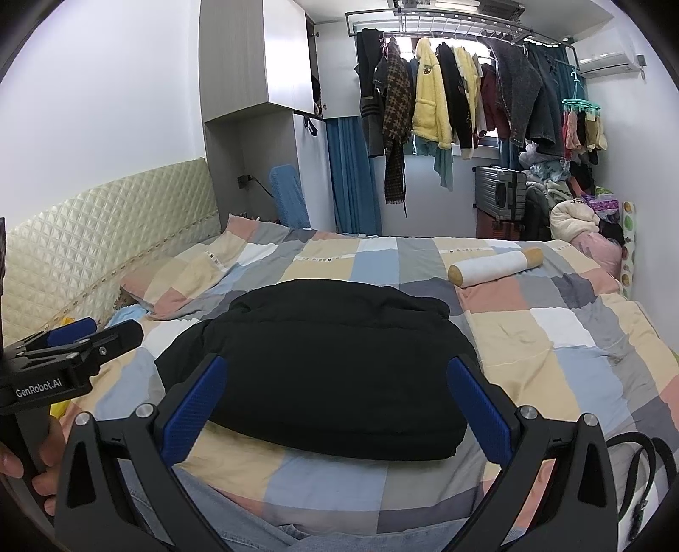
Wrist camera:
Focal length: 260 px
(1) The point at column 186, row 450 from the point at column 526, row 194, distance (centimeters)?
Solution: 225.0 cm
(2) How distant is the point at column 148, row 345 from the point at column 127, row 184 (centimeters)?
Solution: 75.9 cm
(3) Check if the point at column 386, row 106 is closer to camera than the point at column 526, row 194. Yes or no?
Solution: yes
